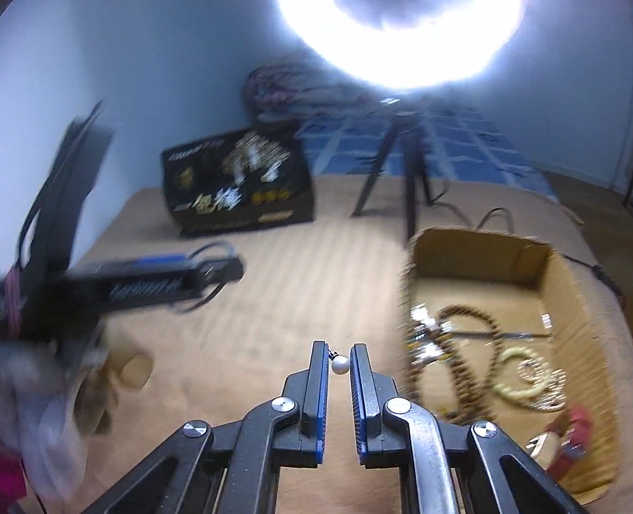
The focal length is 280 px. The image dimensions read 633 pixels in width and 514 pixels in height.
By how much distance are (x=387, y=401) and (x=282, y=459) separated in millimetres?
37

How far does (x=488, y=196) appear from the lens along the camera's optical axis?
43.8 centimetres

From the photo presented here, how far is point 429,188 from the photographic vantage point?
0.413 meters

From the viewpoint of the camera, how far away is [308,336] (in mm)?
274

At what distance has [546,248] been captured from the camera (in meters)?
0.236

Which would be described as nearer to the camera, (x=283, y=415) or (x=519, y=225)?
(x=283, y=415)

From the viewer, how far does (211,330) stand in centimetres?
29.5

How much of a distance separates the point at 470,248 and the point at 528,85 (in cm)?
155.4

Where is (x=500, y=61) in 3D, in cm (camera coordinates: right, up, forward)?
(93.6, 106.6, 99.2)

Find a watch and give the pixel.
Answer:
(567, 441)

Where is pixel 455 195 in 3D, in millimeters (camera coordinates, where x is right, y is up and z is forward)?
(241, 110, 447)

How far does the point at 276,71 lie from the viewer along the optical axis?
0.927 meters

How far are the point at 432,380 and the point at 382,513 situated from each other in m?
0.121

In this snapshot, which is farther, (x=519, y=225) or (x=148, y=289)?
(x=519, y=225)

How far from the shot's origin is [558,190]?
43.24 inches

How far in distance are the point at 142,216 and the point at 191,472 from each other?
0.638 meters

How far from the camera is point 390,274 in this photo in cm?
32.5

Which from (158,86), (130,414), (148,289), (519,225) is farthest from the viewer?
(158,86)
